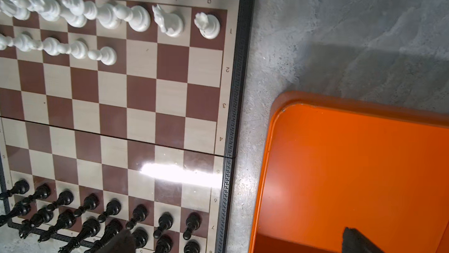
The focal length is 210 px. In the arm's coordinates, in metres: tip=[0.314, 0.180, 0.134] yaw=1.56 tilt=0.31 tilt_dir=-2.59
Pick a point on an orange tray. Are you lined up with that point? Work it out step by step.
Orange tray: at (421, 179)
Going straight down, the gripper lands at: (255, 145)
Error right in the image ≈ 0.155 m
Error up in the image ≈ -0.022 m
Image right, in the arm's axes = (cos(yaw), sin(yaw)) = (cos(1.56), sin(1.56)) = (0.011, 1.000)
Image up, in the arm's axes = (-sin(yaw), cos(yaw)) = (-1.000, 0.011)
Move = error right × image right + error up × image up = 0.155 × (0.011, 1.000) + (-0.022) × (-1.000, 0.011) = (0.024, 0.155) m
Target = tip + move = (0.314, 0.180) + (0.024, 0.155) = (0.338, 0.335) m
Length of the move = √(0.024² + 0.155²) = 0.157 m
Lined up (within 0.02 m)? 0.157 ≥ 0.02, so no
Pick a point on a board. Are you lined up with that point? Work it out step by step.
Board: at (86, 120)
Going straight down, the gripper lands at: (255, 145)
Error right in the image ≈ -0.178 m
Error up in the image ≈ 0.024 m
Image right, in the arm's axes = (cos(yaw), sin(yaw)) = (cos(1.56), sin(1.56)) = (0.011, 1.000)
Image up, in the arm's axes = (-sin(yaw), cos(yaw)) = (-1.000, 0.011)
Move = error right × image right + error up × image up = -0.178 × (0.011, 1.000) + 0.024 × (-1.000, 0.011) = (-0.026, -0.178) m
Target = tip + move = (0.314, 0.180) + (-0.026, -0.178) = (0.288, 0.002) m
Length of the move = √((-0.026)² + (-0.178)²) = 0.180 m
Lined up (within 0.02 m)? 0.180 ≥ 0.02, so no
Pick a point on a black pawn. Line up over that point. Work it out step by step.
Black pawn: at (21, 185)
Going straight down, the gripper lands at: (255, 145)
Error right in the image ≈ -0.273 m
Error up in the image ≈ -0.051 m
Image right, in the arm's axes = (cos(yaw), sin(yaw)) = (cos(1.56), sin(1.56)) = (0.011, 1.000)
Image up, in the arm's axes = (-sin(yaw), cos(yaw)) = (-1.000, 0.011)
Move = error right × image right + error up × image up = -0.273 × (0.011, 1.000) + (-0.051) × (-1.000, 0.011) = (0.048, -0.274) m
Target = tip + move = (0.314, 0.180) + (0.048, -0.274) = (0.362, -0.094) m
Length of the move = √(0.048² + (-0.274)²) = 0.278 m
Lined up to begin with (within 0.02 m)? 0.278 ≥ 0.02, so no
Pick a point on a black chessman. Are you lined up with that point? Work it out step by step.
Black chessman: at (165, 242)
Going straight down, the gripper lands at: (255, 145)
Error right in the image ≈ -0.097 m
Error up in the image ≈ -0.103 m
Image right, in the arm's axes = (cos(yaw), sin(yaw)) = (cos(1.56), sin(1.56)) = (0.011, 1.000)
Image up, in the arm's axes = (-sin(yaw), cos(yaw)) = (-1.000, 0.011)
Move = error right × image right + error up × image up = -0.097 × (0.011, 1.000) + (-0.103) × (-1.000, 0.011) = (0.102, -0.098) m
Target = tip + move = (0.314, 0.180) + (0.102, -0.098) = (0.416, 0.082) m
Length of the move = √(0.102² + (-0.098)²) = 0.141 m
Lined up (within 0.02 m)? 0.141 ≥ 0.02, so no
